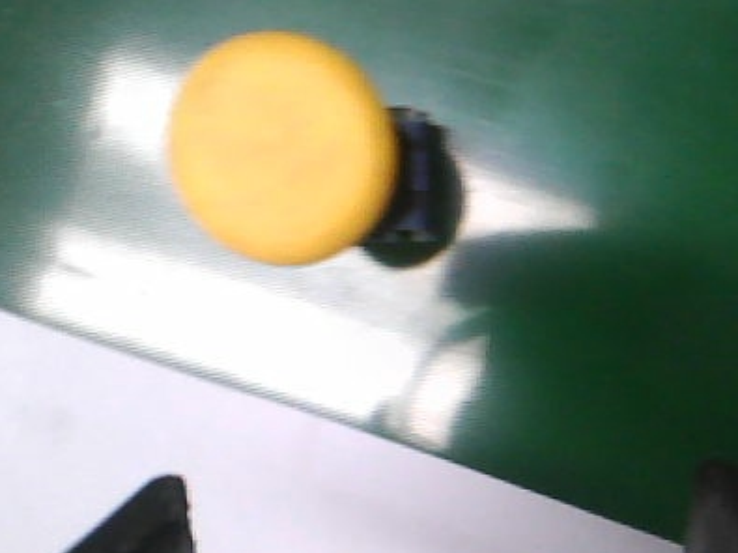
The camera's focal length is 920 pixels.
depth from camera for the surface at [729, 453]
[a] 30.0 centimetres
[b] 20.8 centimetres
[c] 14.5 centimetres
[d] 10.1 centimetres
b
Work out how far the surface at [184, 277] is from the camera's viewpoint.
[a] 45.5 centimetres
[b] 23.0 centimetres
b
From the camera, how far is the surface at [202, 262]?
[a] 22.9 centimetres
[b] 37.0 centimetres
a
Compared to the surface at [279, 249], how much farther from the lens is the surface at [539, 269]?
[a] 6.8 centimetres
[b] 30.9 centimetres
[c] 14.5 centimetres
a
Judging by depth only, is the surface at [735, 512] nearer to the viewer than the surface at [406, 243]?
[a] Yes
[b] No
a
